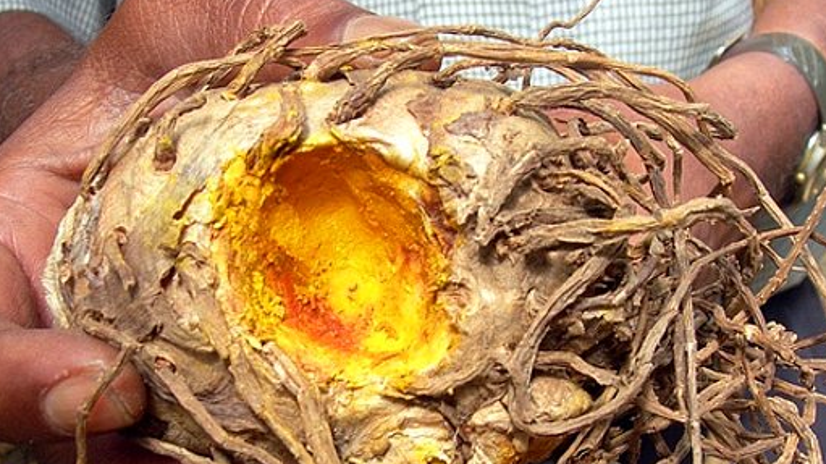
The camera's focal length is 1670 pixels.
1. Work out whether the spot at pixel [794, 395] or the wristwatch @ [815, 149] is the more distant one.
Farther: the wristwatch @ [815, 149]
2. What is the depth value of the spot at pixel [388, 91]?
Estimated at 34.5 cm.
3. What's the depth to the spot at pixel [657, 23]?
It's about 45.1 cm away.
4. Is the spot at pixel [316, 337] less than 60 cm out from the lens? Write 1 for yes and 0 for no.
1
